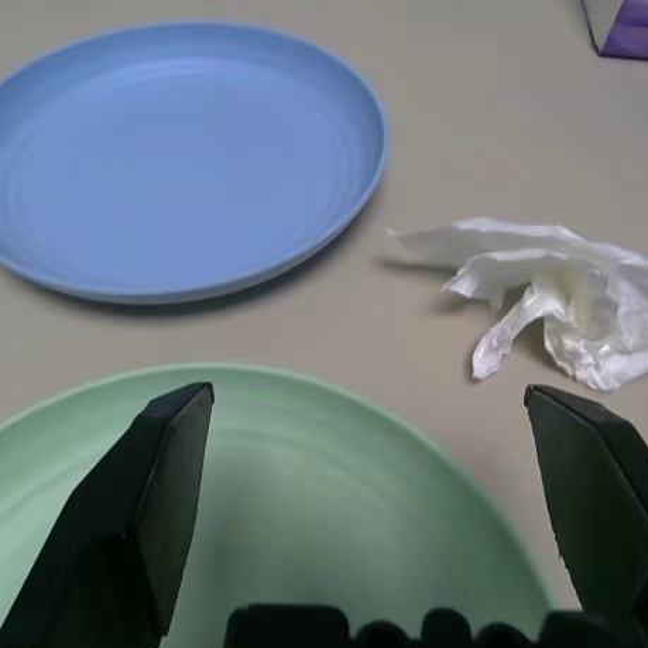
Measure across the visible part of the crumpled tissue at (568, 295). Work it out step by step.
True span ≈ 5.0 cm
Edges: (562, 369), (574, 233)
Span in pixels = √((574 - 562)² + (369 - 233)²) = 137 px
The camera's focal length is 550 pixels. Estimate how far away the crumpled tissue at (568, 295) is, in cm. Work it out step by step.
Depth = focal length × true span / span in pixels = 550 × 5.0 / 137 = 20.1 cm
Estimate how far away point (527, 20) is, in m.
0.355
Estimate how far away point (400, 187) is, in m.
0.263
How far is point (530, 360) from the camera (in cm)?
20.8
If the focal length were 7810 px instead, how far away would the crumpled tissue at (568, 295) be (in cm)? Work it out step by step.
Depth = focal length × true span / span in pixels = 7810 × 5.0 / 137 = 285.0 cm
